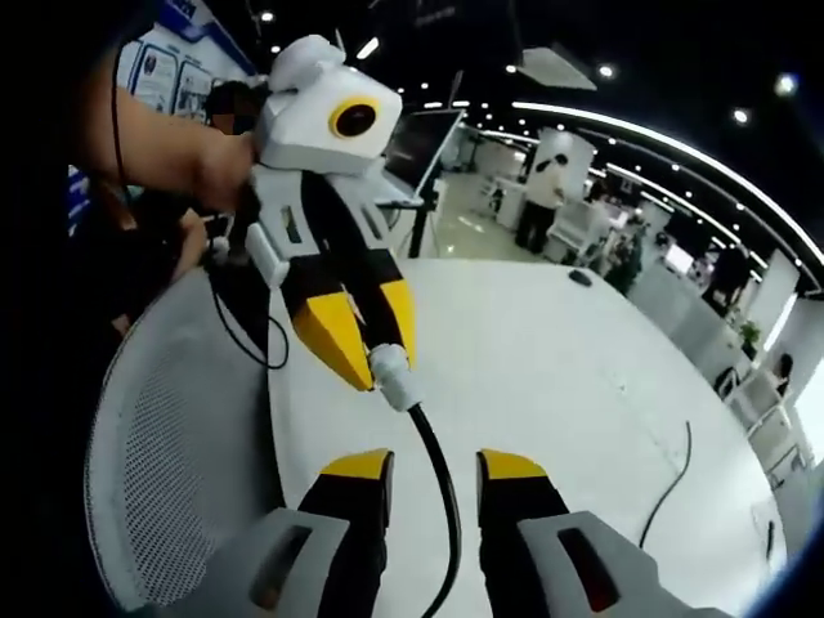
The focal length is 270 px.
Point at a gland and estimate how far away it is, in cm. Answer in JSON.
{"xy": [395, 376], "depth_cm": 11.7}
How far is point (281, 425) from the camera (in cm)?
26.4
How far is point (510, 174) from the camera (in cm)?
471.0
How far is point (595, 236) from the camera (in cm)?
246.4
